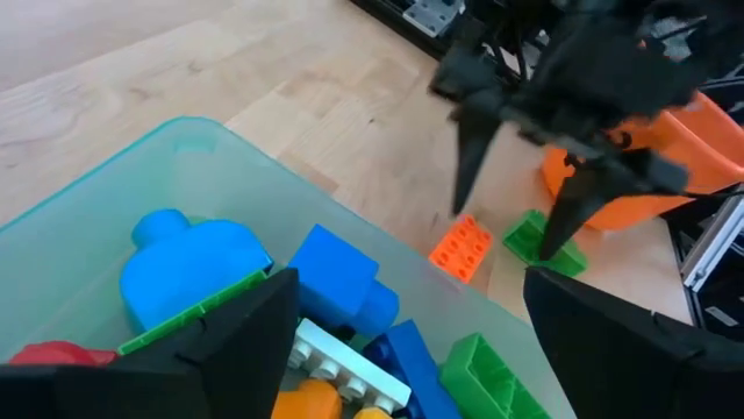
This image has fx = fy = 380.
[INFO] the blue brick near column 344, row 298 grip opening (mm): 39
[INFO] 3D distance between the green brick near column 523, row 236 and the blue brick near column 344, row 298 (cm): 20
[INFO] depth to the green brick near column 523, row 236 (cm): 32
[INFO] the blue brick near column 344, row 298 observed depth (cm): 17
